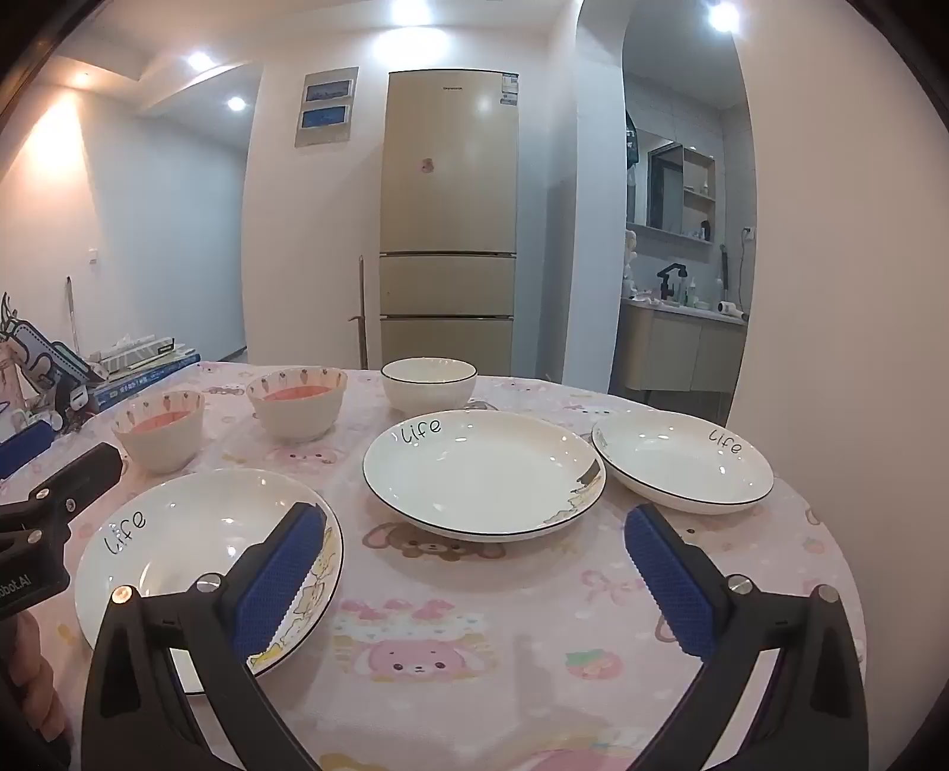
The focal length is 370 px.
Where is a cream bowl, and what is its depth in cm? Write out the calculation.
Location: (416, 386)
Endpoints: (384, 391), (476, 376)
Size in pixels = sqrt((476 - 384)**2 + (391 - 376)**2) = 93 px
True size ~ 10.6 cm
Distance from the camera = focal length * true size / size in pixels = 370 * 10.6 / 93 = 42.2 cm
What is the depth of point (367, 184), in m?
1.564
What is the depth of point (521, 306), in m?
1.879
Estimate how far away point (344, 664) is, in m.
0.143
